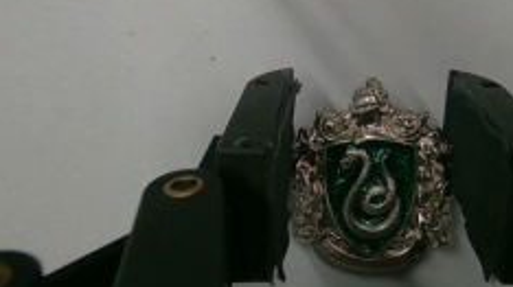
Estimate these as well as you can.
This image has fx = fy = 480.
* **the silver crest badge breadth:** 2.7 centimeters
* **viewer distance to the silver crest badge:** 8.5 centimeters
